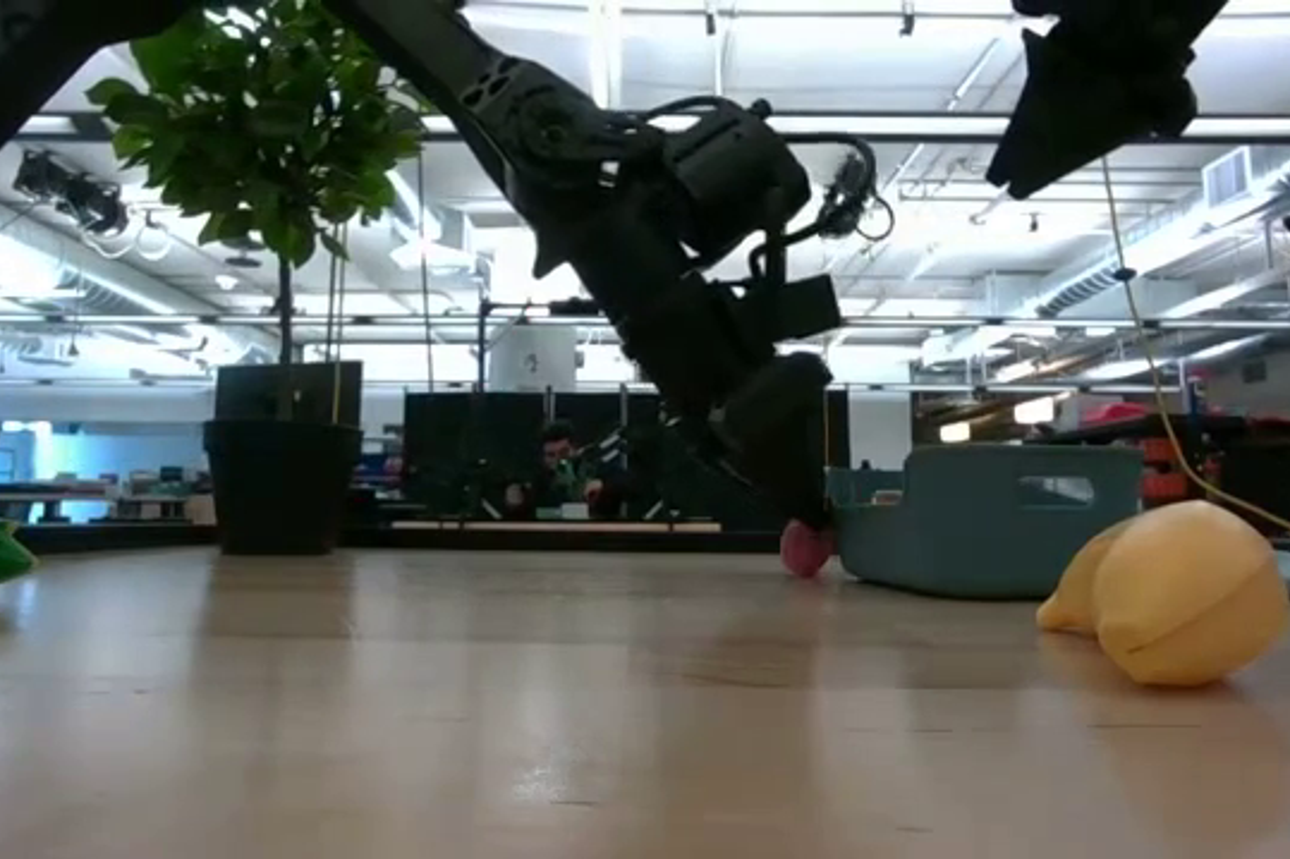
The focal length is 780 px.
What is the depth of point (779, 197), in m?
0.43
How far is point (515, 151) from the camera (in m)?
0.40
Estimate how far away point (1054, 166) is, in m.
0.47
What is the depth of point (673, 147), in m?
0.43
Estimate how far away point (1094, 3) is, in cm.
35.2
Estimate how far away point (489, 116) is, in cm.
39.8
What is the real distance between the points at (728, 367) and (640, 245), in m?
0.08
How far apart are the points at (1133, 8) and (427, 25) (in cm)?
33.7
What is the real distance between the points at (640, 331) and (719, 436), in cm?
9.1
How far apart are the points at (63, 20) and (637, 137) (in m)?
0.30
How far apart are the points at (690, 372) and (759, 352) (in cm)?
3.8
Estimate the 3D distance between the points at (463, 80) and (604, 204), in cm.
9.9
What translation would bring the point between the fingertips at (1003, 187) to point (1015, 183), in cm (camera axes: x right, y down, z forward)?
1.3, -0.7, 1.2
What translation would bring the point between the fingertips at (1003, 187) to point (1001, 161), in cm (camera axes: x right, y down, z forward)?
-1.2, -0.8, -2.3
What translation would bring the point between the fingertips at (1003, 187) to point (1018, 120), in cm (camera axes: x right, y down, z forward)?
-0.9, -2.6, -3.5
